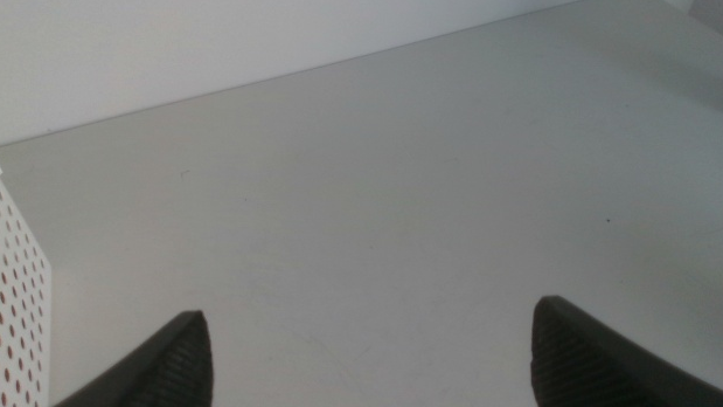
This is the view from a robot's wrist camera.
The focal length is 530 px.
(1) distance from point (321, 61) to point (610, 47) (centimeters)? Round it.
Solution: roughly 37 centimeters
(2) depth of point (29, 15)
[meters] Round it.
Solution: Approximately 0.48 meters.
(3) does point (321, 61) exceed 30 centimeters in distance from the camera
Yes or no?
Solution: Yes
